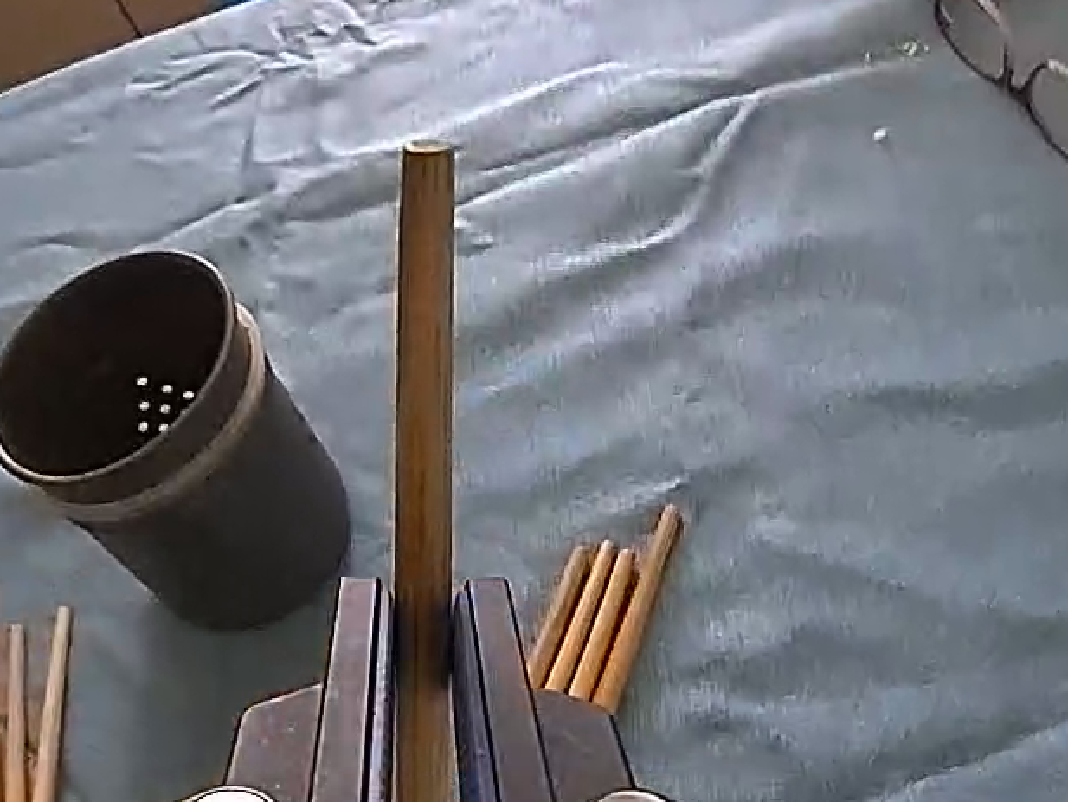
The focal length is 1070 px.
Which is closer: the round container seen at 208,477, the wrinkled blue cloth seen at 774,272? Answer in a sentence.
Comparing the round container seen at 208,477 with the wrinkled blue cloth seen at 774,272, the nearer to the camera is the round container.
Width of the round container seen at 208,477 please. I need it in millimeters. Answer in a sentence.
Measured across, the round container seen at 208,477 comes to 69 millimeters.
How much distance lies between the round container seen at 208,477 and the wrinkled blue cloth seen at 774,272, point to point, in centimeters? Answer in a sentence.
Taking depth into account, the round container seen at 208,477 and the wrinkled blue cloth seen at 774,272 are 20 centimeters apart.
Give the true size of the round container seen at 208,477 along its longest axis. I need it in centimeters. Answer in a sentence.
The object referred to as the round container seen at 208,477 is roughly 12 centimeters long.
